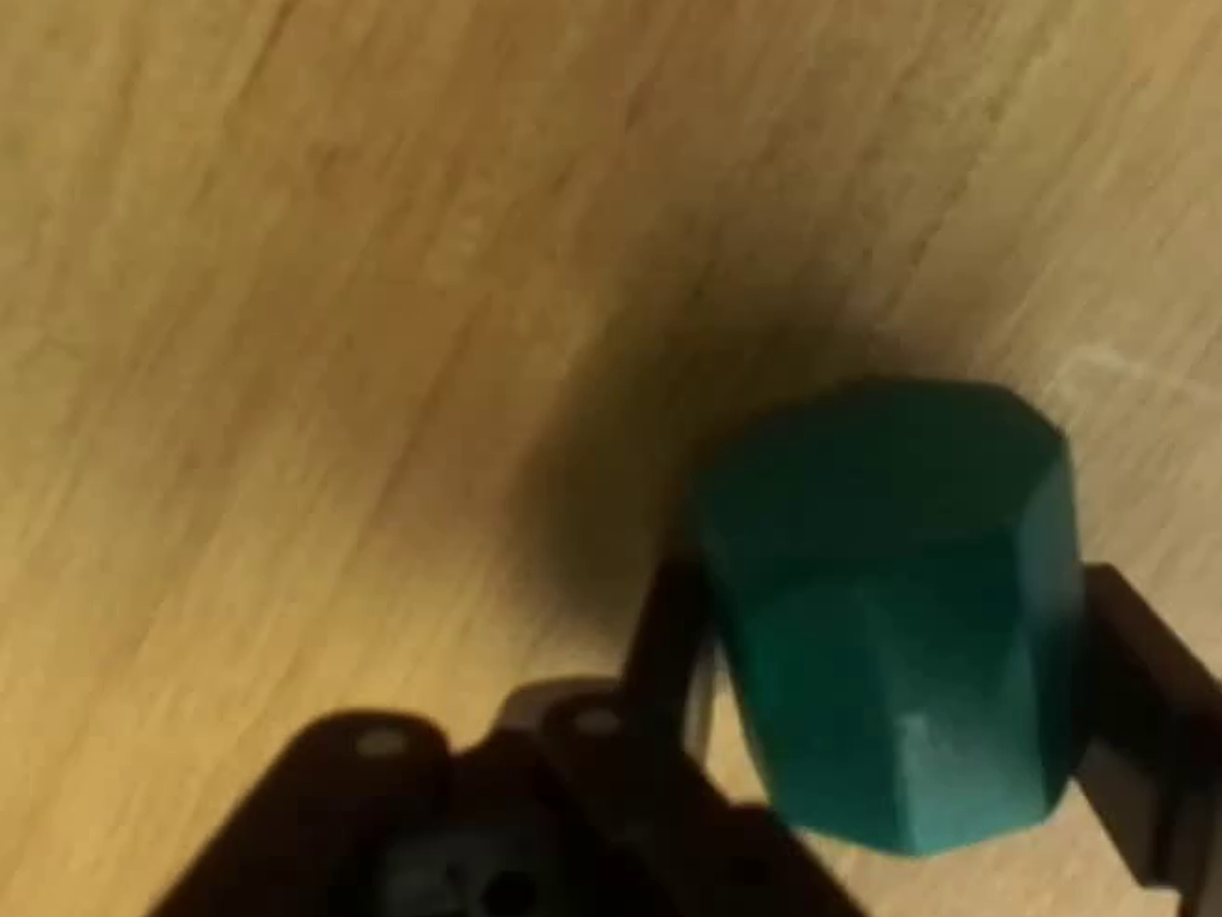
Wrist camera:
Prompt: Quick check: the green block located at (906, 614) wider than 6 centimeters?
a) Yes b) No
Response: b)

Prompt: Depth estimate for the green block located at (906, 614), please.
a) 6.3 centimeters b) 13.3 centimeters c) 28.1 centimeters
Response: b)

